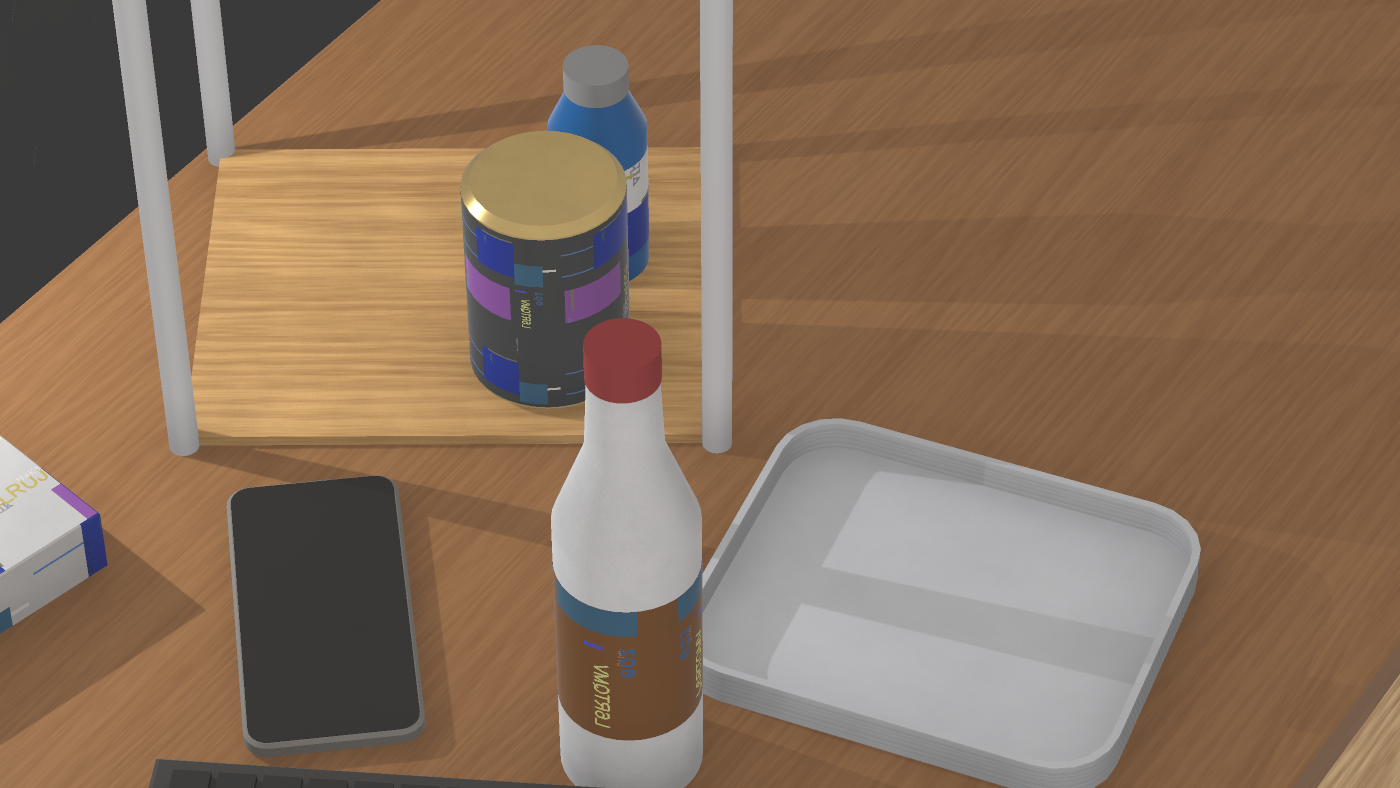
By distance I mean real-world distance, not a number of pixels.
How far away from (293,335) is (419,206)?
0.107 meters

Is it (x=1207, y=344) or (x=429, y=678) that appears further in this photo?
(x=1207, y=344)

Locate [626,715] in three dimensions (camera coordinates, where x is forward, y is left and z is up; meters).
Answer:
(1.649, 0.030, -0.130)

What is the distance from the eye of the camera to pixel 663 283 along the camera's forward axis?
1.919 m

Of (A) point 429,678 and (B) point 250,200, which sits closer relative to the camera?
(A) point 429,678

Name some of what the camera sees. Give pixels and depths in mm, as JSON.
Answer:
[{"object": "phone", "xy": [323, 617], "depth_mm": 1756}, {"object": "can", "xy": [542, 262], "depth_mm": 1790}]

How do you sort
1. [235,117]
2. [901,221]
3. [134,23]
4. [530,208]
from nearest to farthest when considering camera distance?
[134,23] < [530,208] < [901,221] < [235,117]

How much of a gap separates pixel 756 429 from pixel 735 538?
0.282ft

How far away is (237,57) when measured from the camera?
241.0 cm

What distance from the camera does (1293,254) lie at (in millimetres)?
1941

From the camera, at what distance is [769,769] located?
1.701 meters

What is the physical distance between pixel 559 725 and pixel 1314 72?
0.589m

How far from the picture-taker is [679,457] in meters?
1.840

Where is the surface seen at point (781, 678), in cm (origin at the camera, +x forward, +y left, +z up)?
(173.5, -3.5, -12.1)

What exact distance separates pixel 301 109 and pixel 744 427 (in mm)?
319

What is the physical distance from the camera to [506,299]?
181.0 cm

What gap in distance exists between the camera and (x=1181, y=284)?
75.80 inches

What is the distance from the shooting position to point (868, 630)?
1.756m
